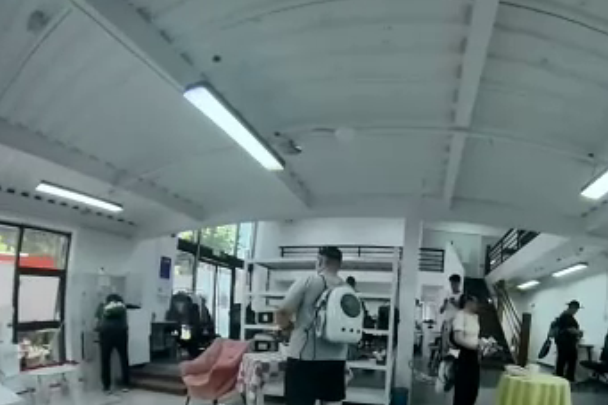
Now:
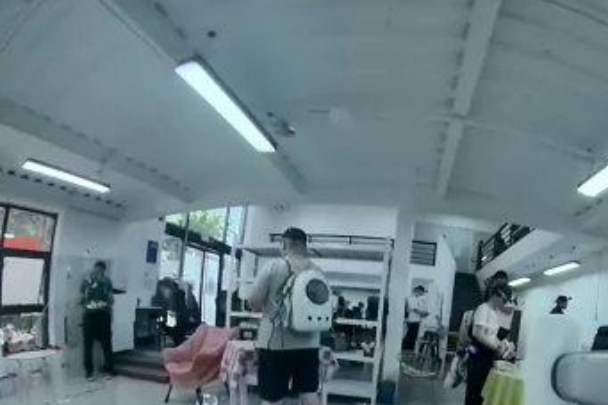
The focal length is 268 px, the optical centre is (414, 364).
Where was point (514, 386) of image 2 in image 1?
[525, 389]
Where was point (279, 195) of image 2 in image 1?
[287, 210]
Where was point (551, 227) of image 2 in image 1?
[558, 230]
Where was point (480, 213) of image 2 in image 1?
[487, 219]
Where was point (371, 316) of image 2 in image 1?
[383, 325]
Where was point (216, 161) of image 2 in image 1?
[226, 178]
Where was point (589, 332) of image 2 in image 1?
[599, 333]
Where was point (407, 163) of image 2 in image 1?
[412, 174]
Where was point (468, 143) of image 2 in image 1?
[471, 152]
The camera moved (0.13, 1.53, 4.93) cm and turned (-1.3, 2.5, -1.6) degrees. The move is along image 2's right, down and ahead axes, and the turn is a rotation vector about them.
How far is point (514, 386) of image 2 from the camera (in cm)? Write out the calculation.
Match in image 1: (525, 389)
Lens distortion: small
With the camera's turn undone = (525, 389) rotated by (1.3, -2.5, 1.6) degrees = (511, 385)
Disparity in x = 511 − 514 = -3 px, too small to triangulate
Depth ≈ 207.9 cm
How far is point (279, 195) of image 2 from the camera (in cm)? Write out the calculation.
Match in image 1: (287, 210)
Lens distortion: too large to triangulate
Depth ≈ 308.0 cm
